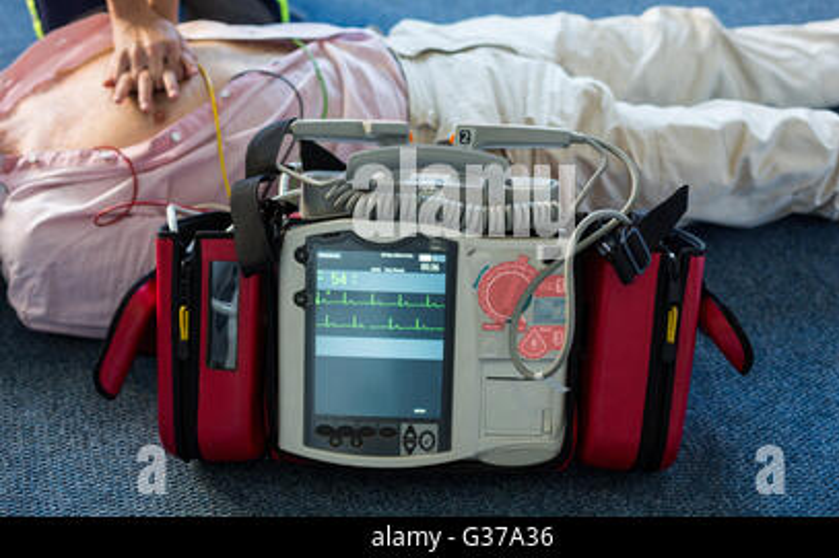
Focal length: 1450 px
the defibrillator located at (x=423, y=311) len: 0.7 metres
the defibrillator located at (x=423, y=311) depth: 1.5 metres
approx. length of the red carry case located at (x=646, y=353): 0.3 metres
